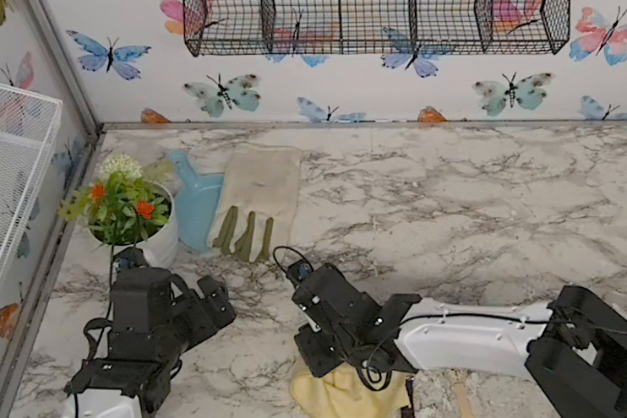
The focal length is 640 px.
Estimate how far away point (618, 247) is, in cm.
106.4
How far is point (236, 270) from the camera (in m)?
1.030
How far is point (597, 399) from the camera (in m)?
0.516
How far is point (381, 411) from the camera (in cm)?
88.0
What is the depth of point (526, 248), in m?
1.062
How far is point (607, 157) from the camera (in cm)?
118.7
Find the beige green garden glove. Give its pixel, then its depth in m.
(261, 182), 1.119 m
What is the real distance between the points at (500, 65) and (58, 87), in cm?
80.2
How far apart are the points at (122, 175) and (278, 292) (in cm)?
29.5
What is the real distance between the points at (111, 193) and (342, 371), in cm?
41.2
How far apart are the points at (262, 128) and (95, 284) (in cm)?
41.7
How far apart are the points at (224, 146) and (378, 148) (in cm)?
29.3
